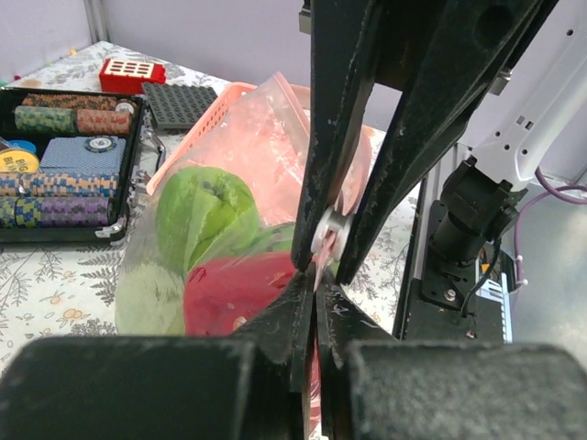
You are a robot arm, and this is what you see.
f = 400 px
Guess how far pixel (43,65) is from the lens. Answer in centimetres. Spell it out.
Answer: seventy-eight centimetres
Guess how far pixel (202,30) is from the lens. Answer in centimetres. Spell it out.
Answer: eighty centimetres
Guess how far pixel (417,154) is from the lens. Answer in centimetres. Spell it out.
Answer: ten centimetres
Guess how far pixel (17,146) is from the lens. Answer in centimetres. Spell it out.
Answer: fifty-six centimetres
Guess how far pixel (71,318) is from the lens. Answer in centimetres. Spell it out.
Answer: forty-one centimetres
